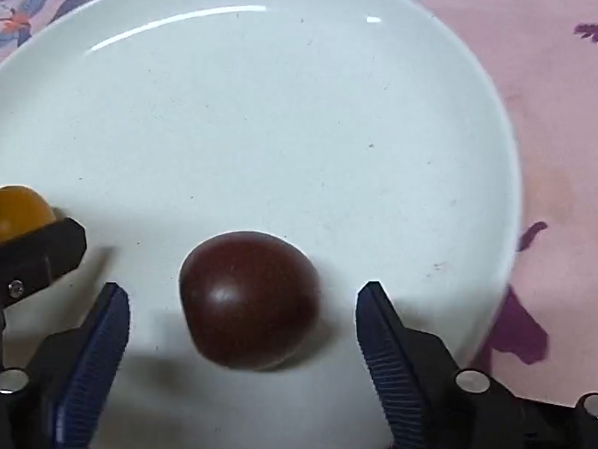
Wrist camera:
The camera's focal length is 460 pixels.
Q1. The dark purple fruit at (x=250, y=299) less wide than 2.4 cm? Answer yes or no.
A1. no

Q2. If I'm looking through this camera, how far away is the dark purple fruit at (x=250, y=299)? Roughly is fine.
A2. 12 cm

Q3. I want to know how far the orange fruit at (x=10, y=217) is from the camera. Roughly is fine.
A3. 16 cm

